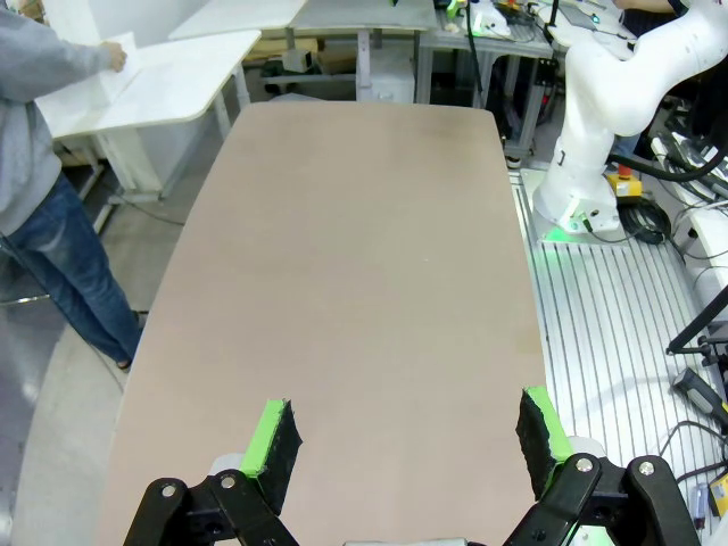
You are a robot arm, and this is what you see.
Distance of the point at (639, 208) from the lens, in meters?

0.889 m

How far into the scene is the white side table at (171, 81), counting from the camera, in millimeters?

1088 mm

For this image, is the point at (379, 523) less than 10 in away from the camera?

nope

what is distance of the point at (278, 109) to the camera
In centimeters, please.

92.4 cm

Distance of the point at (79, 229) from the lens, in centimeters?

91.5 cm

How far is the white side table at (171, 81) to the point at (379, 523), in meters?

1.289 m

